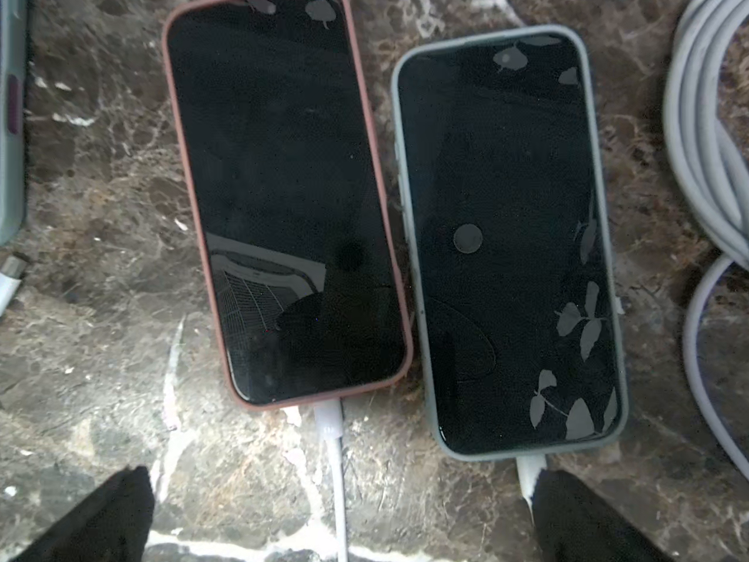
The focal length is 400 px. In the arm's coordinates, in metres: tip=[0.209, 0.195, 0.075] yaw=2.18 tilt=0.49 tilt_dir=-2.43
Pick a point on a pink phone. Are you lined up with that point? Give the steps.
Pink phone: pixel (286, 190)
Going straight down, the gripper lands at: (347, 397)
Gap right in the image ~ -0.024 m
Gap up in the image ~ 0.076 m
Image right, in the arm's axes = (cos(yaw), sin(yaw)) = (cos(2.18), sin(2.18)) = (-0.572, 0.820)
Image up, in the arm's axes = (-sin(yaw), cos(yaw)) = (-0.820, -0.572)
Move = gap right * image right + gap up * image up = -0.024 * (-0.572, 0.820) + 0.076 * (-0.820, -0.572) = (-0.049, -0.063) m
New position = tip + move = (0.209, 0.195) + (-0.049, -0.063) = (0.160, 0.132) m
Length of the move = sqrt((-0.049)**2 + (-0.063)**2) = 0.080 m
Lined up (within 0.02 m)? 0.080 >= 0.02, so no
